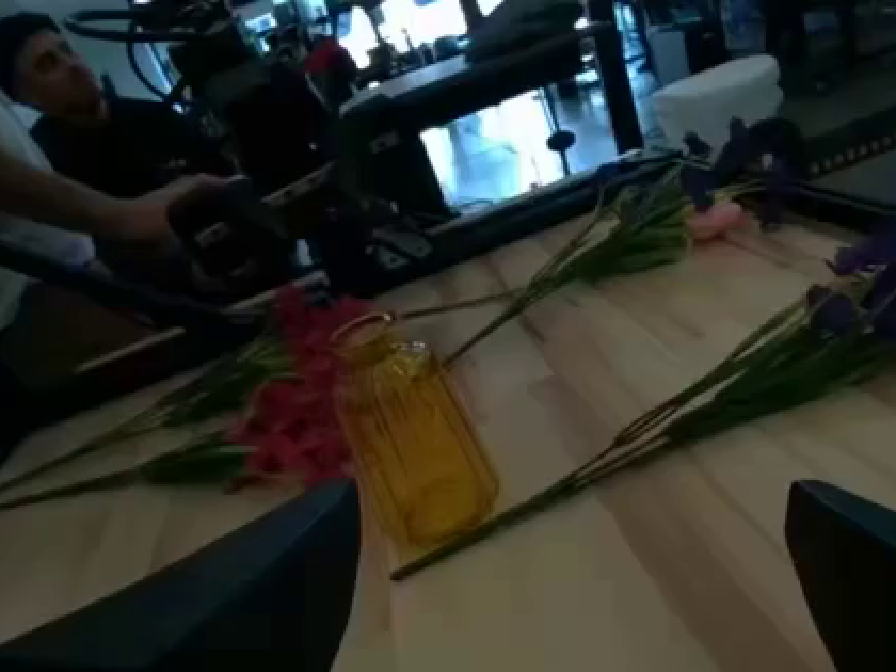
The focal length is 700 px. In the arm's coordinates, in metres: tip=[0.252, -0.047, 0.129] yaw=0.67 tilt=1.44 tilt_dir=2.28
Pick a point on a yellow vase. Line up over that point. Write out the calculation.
Yellow vase: at (414, 436)
Spot straight below the gripper: below the picture
Error right in the picture ≈ -0.087 m
Error up in the picture ≈ 0.188 m
Picture right, in the arm's axes = (cos(yaw), sin(yaw)) = (cos(0.67), sin(0.67)) = (0.784, 0.621)
Picture up, in the arm's axes = (-sin(yaw), cos(yaw)) = (-0.621, 0.784)
Move = error right * picture right + error up * picture up = -0.087 * (0.784, 0.621) + 0.188 * (-0.621, 0.784) = (-0.185, 0.093) m
Goal = tip + move = (0.252, -0.047) + (-0.185, 0.093) = (0.067, 0.046) m
Distance to move = sqrt((-0.185)^2 + 0.093^2) = 0.207 m
Already lined up (within 0.02 m)? 0.207 >= 0.02, so no
